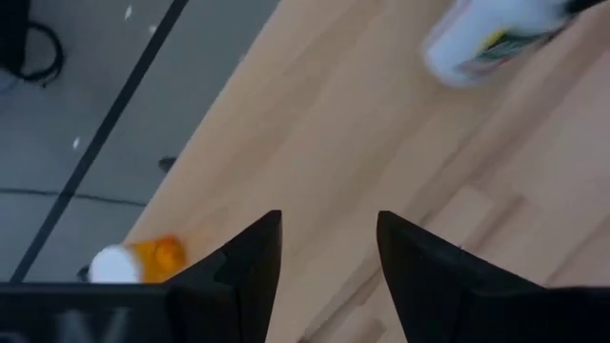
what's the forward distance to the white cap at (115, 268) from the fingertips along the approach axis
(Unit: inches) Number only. 4.0
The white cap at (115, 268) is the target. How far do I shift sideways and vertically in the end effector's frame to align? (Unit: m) left: 0.160 and down: 0.095
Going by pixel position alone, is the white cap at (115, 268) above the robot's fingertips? no
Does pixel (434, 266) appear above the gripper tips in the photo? no
